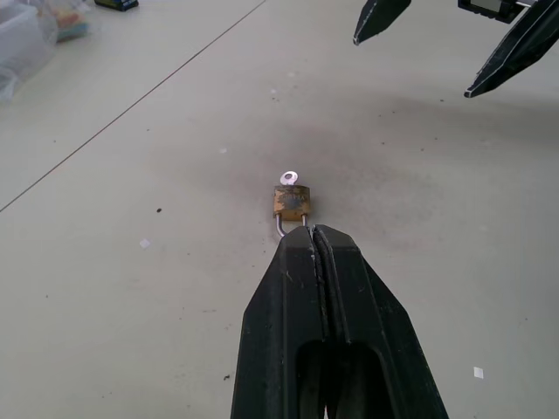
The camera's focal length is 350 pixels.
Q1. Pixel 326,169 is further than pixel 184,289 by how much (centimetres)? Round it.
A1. 6

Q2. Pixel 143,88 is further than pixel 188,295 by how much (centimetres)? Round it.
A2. 13

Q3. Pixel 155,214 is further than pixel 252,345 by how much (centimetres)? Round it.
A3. 16

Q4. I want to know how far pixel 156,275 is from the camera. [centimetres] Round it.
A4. 19

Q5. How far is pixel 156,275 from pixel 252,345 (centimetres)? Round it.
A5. 15

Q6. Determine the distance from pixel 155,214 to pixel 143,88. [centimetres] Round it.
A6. 15

